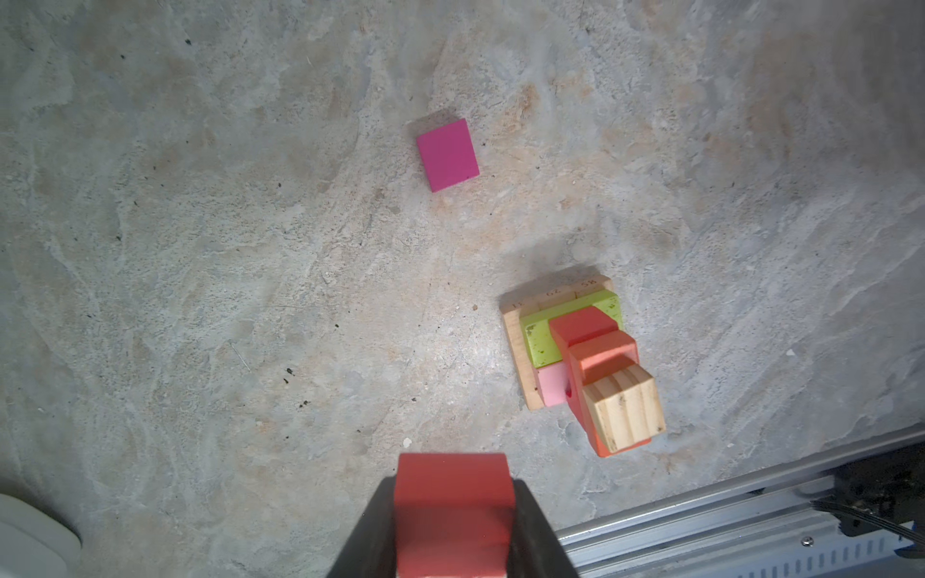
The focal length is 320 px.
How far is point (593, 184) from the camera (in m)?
0.209
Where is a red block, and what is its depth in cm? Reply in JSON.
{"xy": [454, 490], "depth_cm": 7.8}
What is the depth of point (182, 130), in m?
0.191
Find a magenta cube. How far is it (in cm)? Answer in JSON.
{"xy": [444, 145], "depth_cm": 18.5}
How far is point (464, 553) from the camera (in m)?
0.081
